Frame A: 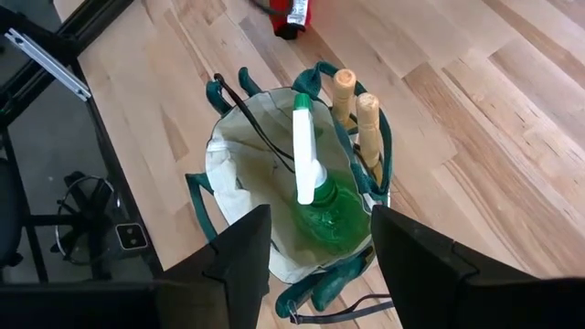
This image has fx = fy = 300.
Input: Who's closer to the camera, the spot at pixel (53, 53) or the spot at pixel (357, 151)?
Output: the spot at pixel (357, 151)
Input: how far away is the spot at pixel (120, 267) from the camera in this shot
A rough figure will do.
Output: 151cm
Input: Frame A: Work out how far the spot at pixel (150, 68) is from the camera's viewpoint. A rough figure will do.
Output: 54cm
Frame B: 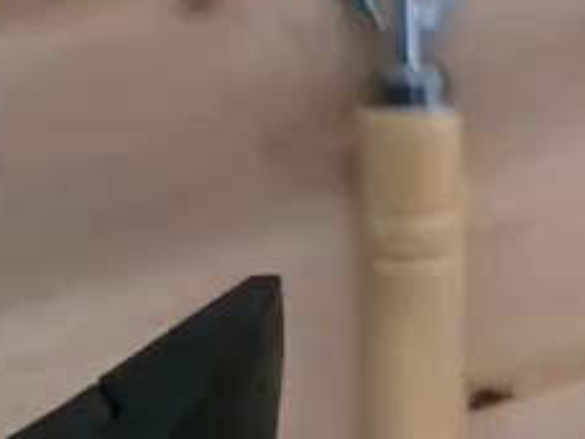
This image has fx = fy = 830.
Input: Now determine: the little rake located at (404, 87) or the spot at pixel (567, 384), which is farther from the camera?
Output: the spot at pixel (567, 384)
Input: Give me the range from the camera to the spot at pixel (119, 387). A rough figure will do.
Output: 8cm
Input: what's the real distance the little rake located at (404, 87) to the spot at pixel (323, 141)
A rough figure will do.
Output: 2cm
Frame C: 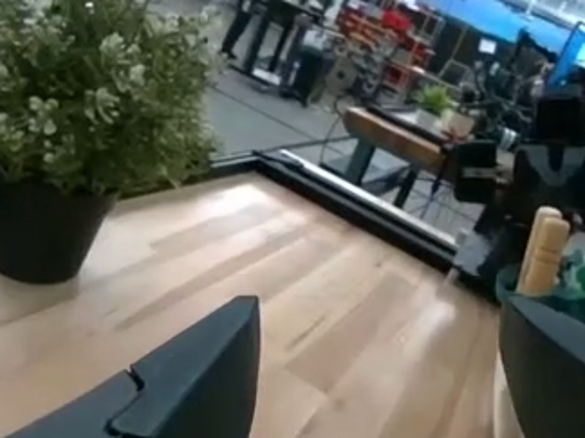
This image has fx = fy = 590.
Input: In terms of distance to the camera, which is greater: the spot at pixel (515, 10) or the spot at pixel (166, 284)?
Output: the spot at pixel (515, 10)
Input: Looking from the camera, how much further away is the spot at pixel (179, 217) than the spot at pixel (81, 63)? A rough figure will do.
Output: 27cm
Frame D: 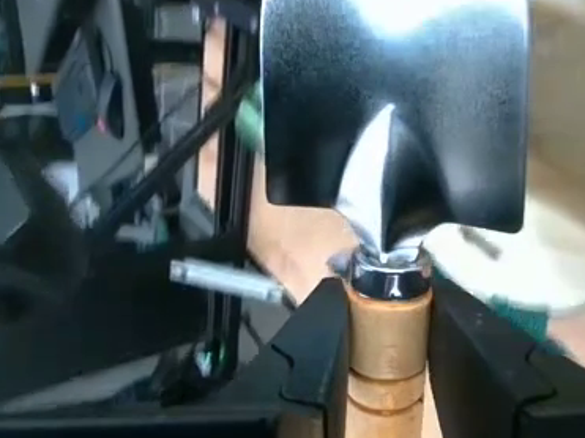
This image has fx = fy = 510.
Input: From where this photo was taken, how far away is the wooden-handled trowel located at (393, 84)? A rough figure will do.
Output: 9cm
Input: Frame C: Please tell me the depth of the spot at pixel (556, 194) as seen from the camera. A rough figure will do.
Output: 50cm
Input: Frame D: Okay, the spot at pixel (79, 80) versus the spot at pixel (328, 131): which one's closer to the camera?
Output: the spot at pixel (328, 131)
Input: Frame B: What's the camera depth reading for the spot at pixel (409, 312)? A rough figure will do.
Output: 15cm
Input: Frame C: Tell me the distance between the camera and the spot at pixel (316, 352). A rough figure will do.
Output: 47cm
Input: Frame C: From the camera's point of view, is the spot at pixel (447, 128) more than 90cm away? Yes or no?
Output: yes
